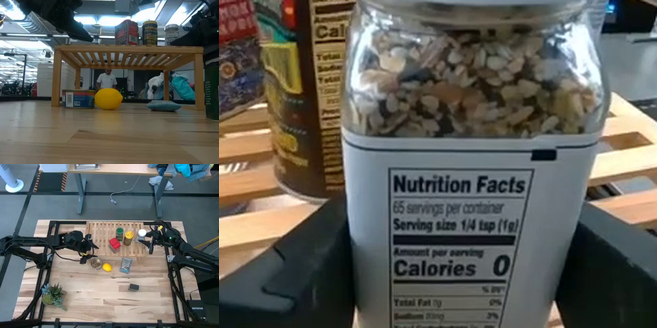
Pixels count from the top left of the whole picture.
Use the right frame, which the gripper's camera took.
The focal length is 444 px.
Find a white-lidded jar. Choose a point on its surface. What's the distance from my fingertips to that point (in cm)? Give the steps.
Where the fingertips would meet: pixel (452, 217), depth ~ 10.9 cm
White-lidded jar: pixel (473, 129), depth ~ 6.6 cm
Forward = object depth - fingertip depth = 6.6 - 10.9 = -4.3 cm
Right of the fingertips ~ -0.1 cm
Down from the fingertips ~ -2.0 cm
Straight-line distance = sqrt(forward**2 + right**2 + down**2) = sqrt((-4.3)**2 + (-0.1)**2 + (-2.0)**2) = 4.7 cm
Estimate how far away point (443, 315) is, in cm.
8.7
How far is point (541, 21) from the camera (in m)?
0.061
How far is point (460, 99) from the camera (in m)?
0.064
